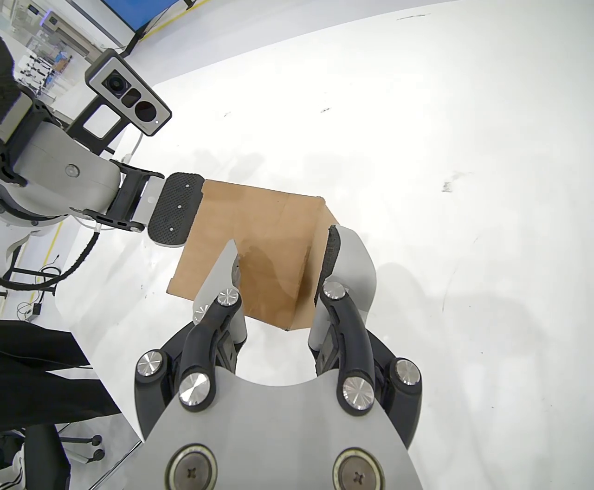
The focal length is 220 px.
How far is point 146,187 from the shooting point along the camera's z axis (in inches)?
6.60

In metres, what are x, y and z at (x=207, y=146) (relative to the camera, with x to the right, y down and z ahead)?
(-0.125, -0.152, 0.350)

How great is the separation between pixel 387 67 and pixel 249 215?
24.0 cm

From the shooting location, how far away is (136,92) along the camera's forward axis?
0.607 ft

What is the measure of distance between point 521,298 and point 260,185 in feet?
0.832

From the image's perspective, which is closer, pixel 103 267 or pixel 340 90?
pixel 340 90

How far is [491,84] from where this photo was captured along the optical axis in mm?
171

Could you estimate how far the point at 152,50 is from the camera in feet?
8.650

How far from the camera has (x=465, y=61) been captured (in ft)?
0.615

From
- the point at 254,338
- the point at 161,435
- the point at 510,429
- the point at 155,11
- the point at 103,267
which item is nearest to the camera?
the point at 161,435

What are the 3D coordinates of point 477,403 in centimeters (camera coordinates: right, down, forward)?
(12.1, 10.0, 12.8)

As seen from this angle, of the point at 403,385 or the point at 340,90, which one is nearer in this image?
the point at 403,385

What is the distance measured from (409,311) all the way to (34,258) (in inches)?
149.85

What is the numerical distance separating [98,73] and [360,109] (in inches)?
9.36

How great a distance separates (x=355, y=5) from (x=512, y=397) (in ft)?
6.168

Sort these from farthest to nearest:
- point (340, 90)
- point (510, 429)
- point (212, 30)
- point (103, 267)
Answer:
1. point (212, 30)
2. point (103, 267)
3. point (340, 90)
4. point (510, 429)

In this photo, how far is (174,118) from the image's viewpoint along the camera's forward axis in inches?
17.03

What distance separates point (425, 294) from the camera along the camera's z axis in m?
0.160

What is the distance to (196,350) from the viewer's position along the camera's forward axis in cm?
6.8

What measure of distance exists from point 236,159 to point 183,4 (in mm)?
3992

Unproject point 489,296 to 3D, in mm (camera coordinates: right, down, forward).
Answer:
(136, 35, 140)

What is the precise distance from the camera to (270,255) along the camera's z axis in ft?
0.406

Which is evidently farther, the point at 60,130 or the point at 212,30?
the point at 212,30
